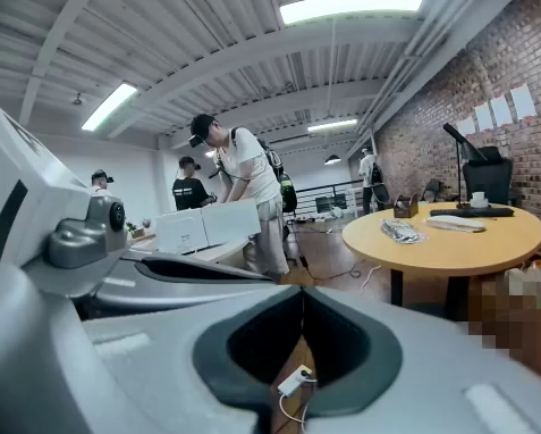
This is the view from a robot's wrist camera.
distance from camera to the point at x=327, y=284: 1.7 m
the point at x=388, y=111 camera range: 3.0 m
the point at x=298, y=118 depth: 4.2 m
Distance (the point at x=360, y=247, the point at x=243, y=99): 3.6 m
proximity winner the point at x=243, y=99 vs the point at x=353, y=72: the point at x=353, y=72
